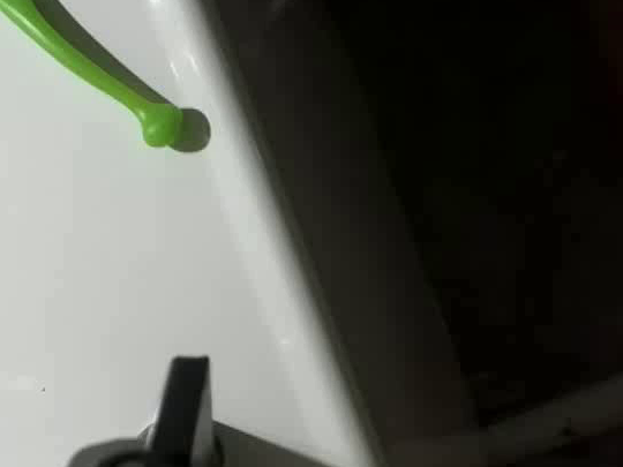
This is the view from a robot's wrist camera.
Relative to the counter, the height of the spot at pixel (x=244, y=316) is 0 millimetres.
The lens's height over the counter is 352 millimetres.
